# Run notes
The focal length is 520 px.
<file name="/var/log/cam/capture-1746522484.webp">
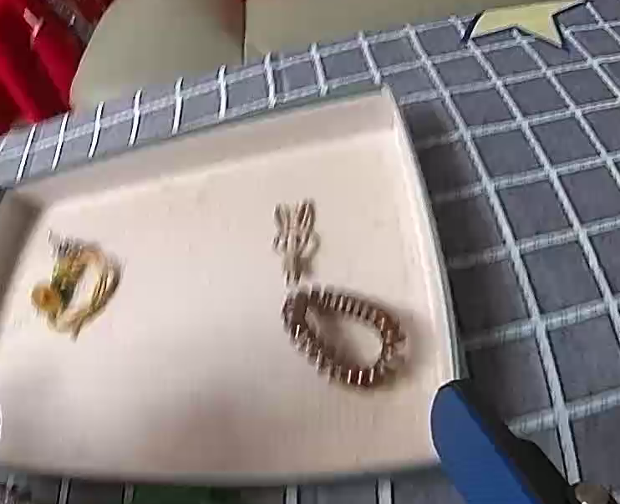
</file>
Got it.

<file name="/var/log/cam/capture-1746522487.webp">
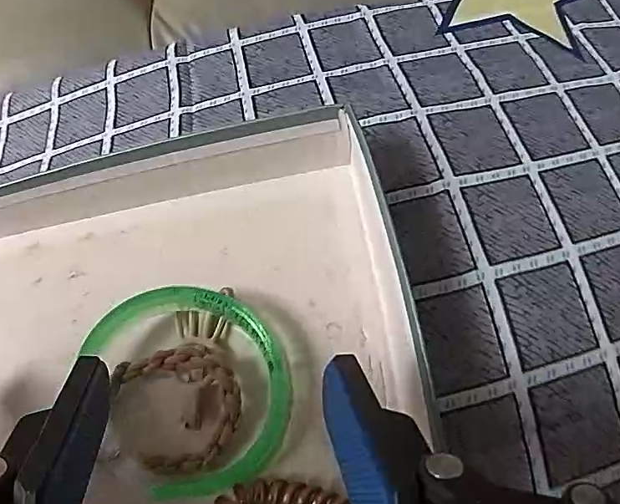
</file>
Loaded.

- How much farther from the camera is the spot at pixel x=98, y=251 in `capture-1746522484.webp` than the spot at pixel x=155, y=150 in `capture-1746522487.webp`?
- 11.0 centimeters
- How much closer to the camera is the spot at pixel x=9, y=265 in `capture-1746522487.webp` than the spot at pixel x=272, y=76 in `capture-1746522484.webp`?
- 16.8 centimeters
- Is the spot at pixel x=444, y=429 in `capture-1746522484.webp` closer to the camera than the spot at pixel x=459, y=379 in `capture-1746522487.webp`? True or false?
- True
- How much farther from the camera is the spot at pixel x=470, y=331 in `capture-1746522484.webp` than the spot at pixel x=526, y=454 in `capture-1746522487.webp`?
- 7.0 centimeters
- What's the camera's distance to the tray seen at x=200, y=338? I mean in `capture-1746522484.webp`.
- Approx. 25.3 centimeters
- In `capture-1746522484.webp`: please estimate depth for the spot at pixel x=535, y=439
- Approx. 18.8 centimeters
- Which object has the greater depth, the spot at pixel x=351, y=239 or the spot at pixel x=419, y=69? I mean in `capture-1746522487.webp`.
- The spot at pixel x=419, y=69
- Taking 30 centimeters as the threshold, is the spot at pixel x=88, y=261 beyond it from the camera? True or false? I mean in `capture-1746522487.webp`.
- False
